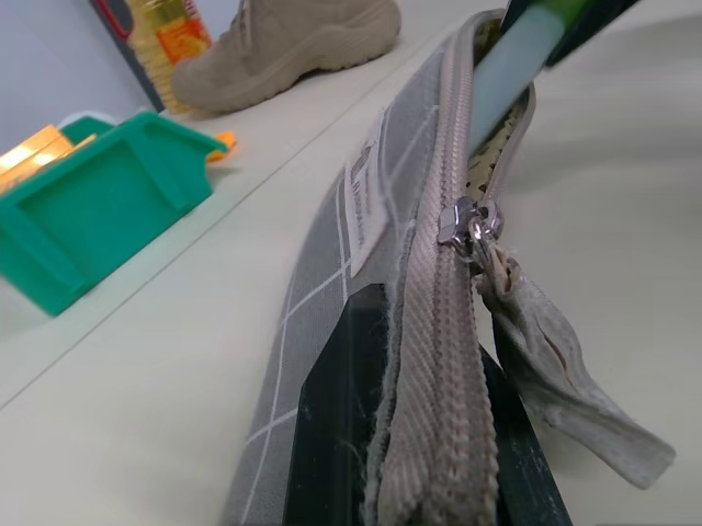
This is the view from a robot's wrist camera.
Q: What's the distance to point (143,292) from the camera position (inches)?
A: 10.5 in or so.
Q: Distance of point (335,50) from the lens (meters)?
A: 0.460 m or so.
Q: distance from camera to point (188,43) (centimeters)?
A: 53.5 cm, roughly.
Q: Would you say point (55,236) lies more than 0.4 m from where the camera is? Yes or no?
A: No
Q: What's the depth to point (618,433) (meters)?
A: Roughly 0.071 m from the viewpoint.
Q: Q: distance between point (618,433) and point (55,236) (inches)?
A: Straight line: 12.0 in.
